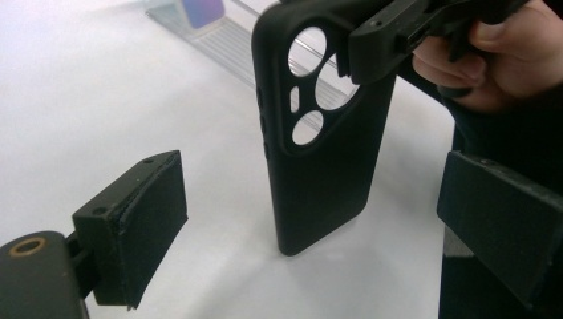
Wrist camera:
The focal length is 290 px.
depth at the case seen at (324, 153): 6.2 inches
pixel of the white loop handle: Not found
